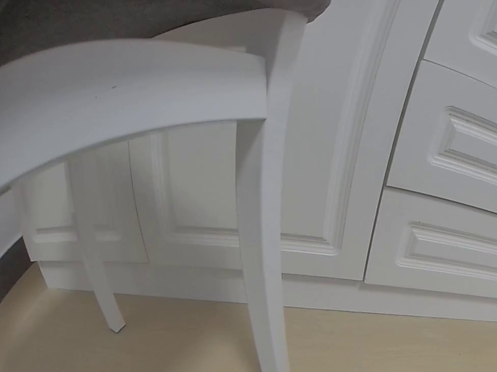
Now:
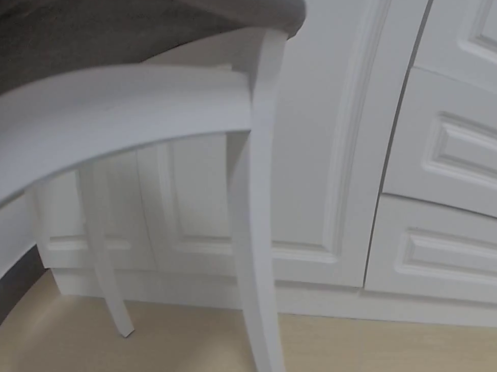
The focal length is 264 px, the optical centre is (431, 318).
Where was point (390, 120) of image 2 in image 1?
[397, 112]
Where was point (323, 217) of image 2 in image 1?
[324, 209]
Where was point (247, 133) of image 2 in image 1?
[262, 121]
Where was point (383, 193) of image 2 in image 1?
[387, 186]
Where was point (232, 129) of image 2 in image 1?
[246, 117]
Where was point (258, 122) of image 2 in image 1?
[274, 109]
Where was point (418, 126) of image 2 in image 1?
[426, 120]
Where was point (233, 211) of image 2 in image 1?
[242, 202]
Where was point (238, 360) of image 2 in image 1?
[236, 355]
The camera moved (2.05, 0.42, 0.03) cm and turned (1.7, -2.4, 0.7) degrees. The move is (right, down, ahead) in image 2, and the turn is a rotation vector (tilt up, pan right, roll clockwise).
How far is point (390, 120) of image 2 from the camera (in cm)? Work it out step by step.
Same point in image 1: (397, 112)
Lens distortion: too large to triangulate
Estimated depth ~ 30.6 cm
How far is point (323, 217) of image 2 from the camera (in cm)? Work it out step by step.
Same point in image 1: (324, 209)
Lens distortion: too large to triangulate
Estimated depth ~ 38.0 cm
